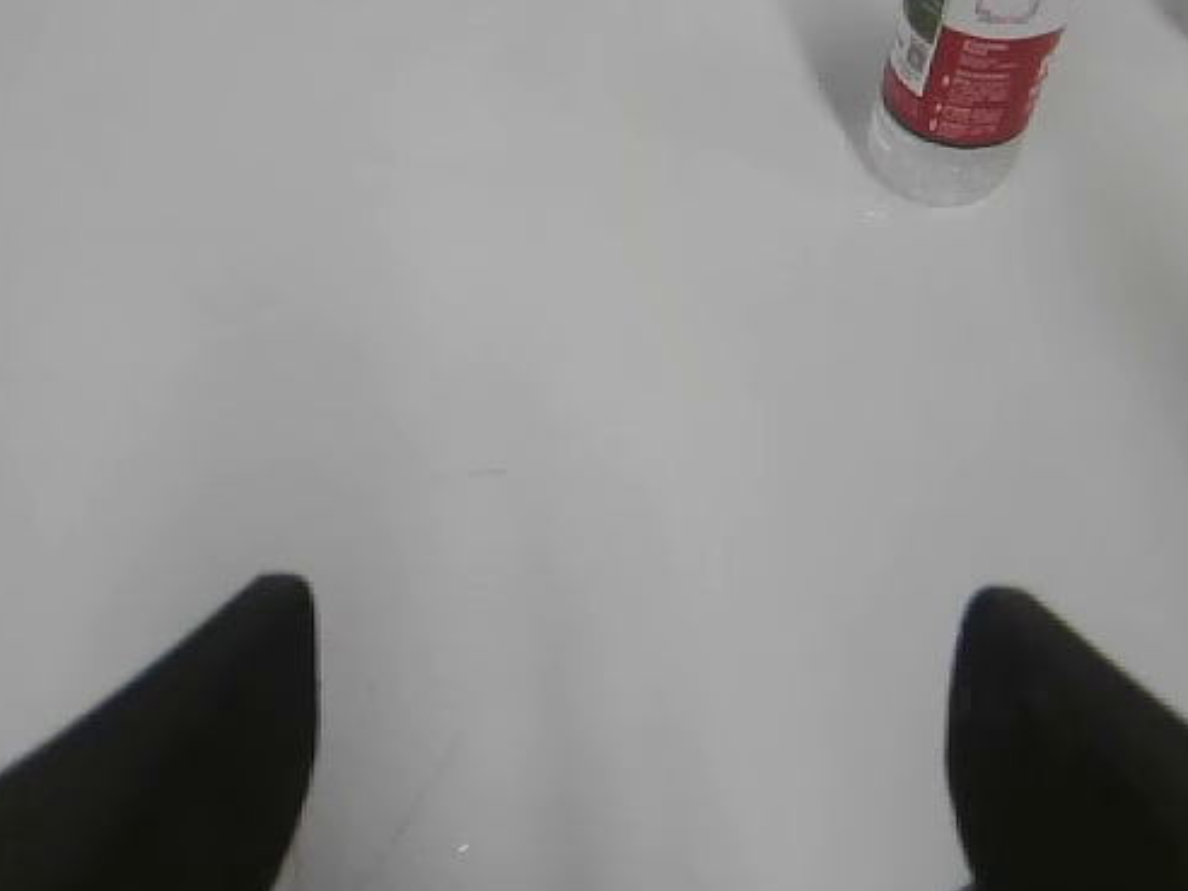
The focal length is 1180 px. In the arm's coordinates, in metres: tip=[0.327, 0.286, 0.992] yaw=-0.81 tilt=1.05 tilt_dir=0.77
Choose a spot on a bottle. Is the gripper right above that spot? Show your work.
Bottle: pixel (988, 13)
Going straight down, the gripper lands: below the image
Gap right in the image ~ 0.127 m
Gap up in the image ~ 0.316 m
Image right, in the arm's axes = (cos(yaw), sin(yaw)) = (cos(-0.81), sin(-0.81)) = (0.689, -0.724)
Image up, in the arm's axes = (-sin(yaw), cos(yaw)) = (0.724, 0.689)
Move = gap right * image right + gap up * image up = 0.127 * (0.689, -0.724) + 0.316 * (0.724, 0.689) = (0.316, 0.126) m
New position = tip + move = (0.327, 0.286) + (0.316, 0.126) = (0.643, 0.412) m
Distance to move = sqrt(0.316**2 + 0.126**2) = 0.340 m
Lined up (within 0.02 m)? 0.340 >= 0.02, so no
